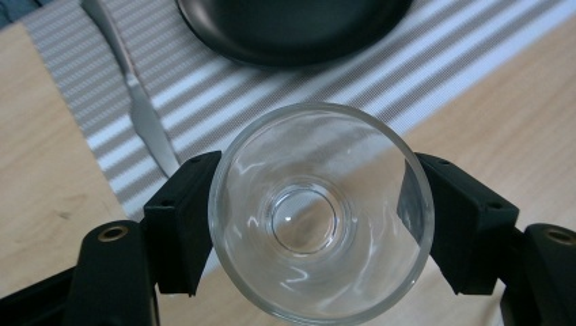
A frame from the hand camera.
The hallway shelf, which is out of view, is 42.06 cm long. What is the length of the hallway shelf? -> 42.06 cm
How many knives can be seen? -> One knife
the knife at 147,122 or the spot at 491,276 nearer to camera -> The spot at 491,276 sits closer.
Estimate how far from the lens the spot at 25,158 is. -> Roughly 24.7 centimetres from the viewpoint.
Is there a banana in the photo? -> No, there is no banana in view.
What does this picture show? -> A gripper holds a clear glass over a wooden table, with a knife and a dark dish on a striped placemat.
